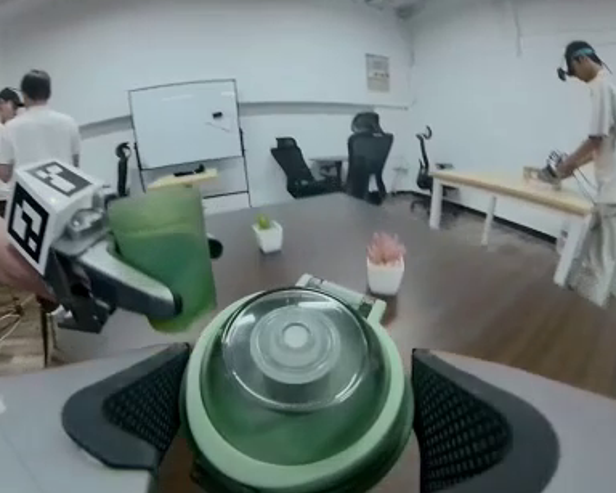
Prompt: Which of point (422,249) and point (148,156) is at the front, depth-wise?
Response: point (422,249)

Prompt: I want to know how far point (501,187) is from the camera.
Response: 1.15 m

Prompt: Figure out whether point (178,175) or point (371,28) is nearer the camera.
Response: point (178,175)

